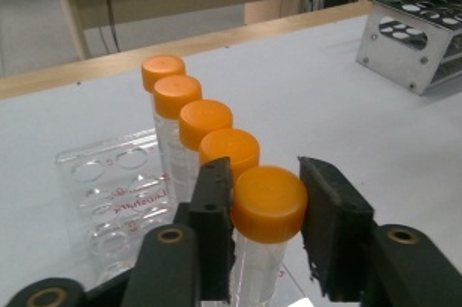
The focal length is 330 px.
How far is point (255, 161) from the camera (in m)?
0.098
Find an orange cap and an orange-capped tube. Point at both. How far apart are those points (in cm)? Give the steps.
Orange cap: at (270, 191), depth ≈ 8.5 cm
Orange-capped tube: at (232, 143), depth ≈ 9.9 cm
Offset in the image plane ≈ 1.7 cm
Depth offset = 9.9 − 8.5 = 1.4 cm
Distance = √(offset in the image plane² + depth offset²) = √(1.7² + 1.4²) = 2.2 cm
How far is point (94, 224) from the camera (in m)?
0.237
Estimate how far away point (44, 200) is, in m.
0.251
